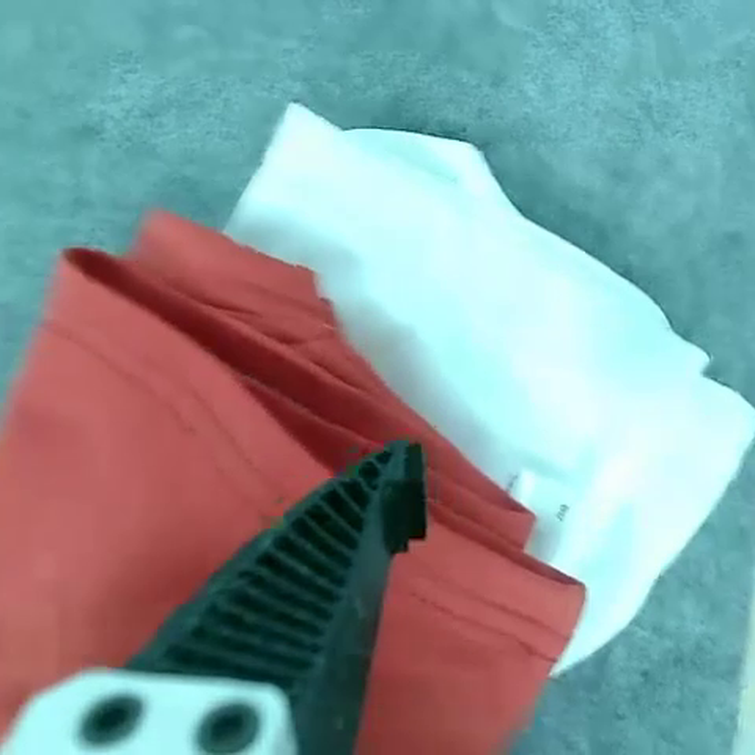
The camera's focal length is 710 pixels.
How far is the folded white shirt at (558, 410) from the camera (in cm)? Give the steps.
Actual size ≈ 14.7 cm
Opposite edges: (350, 129), (671, 564)
Size in pixels = √((671 − 350)² + (564 − 129)²) = 541 px
Depth = focal length × actual size ÷ size in pixels = 710 × 14.7 ÷ 541 = 19.3 cm
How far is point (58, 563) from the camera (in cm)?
16.7
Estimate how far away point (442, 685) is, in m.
0.158
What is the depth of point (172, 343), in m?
0.156
